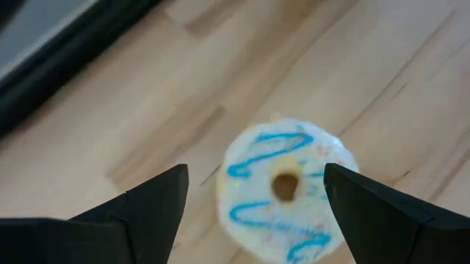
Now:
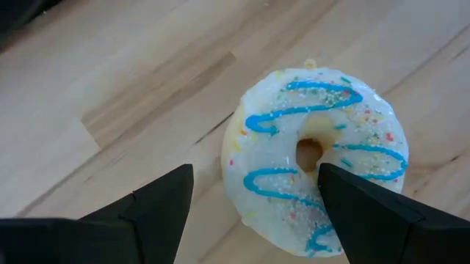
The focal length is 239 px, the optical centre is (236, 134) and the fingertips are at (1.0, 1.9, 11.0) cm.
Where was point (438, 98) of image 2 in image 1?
[388, 128]
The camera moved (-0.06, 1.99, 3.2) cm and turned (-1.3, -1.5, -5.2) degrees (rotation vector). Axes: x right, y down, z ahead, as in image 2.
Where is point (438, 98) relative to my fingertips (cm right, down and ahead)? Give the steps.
Same point in image 1: (388, 128)
Lens distortion: small
Without the rotation = (388, 128) rotated by (1.3, 1.5, 5.2) degrees = (397, 137)
Shift in x = 397 - 438 = -41 px
Pixels from centre = 397 - 236 = 161 px
Depth = (focal length * move right - pixels from centre * move ahead) / shift = (239 * (-0.06) - 161 * 3.2) / (-41) = (-14.34 - 515.2) / (-41) = -529.54 / (-41) = 12.9 cm
Right of the camera: about 11.1 cm
Down from the camera: about -2.0 cm
From the fingertips = (right, down, depth) - fingertips = (11.1, -2.0, 12.9) - (1.0, 1.9, 11.0) = (10.1, -3.9, 1.9) cm
Would the fingertips close on that exact spot? no
